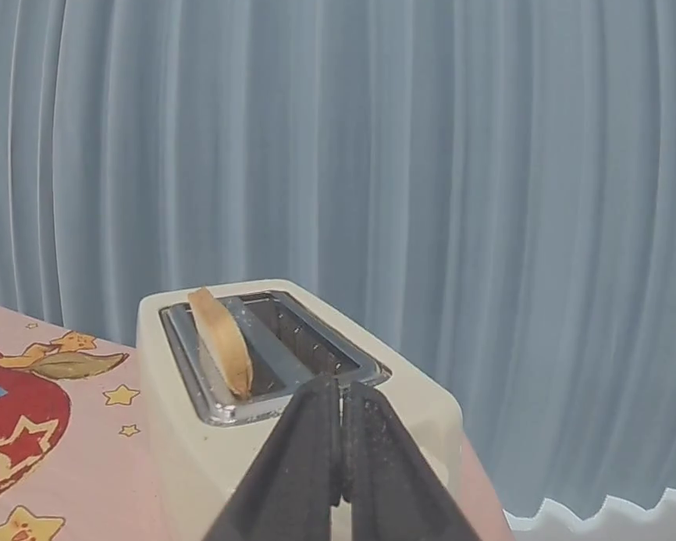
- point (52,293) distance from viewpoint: 46.4 in.
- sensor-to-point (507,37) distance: 28.5 in.
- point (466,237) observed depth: 34.7 in.
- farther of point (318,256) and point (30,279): Point (30,279).
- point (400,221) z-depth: 34.4 in.
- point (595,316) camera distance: 34.6 in.
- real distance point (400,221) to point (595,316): 20.7 in.
